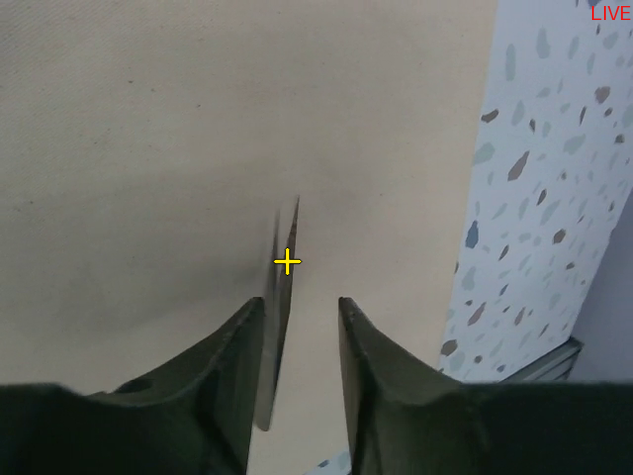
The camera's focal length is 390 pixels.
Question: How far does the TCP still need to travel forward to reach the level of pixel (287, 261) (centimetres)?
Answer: 3.0 cm.

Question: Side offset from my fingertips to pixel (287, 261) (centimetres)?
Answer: Left by 0.8 cm.

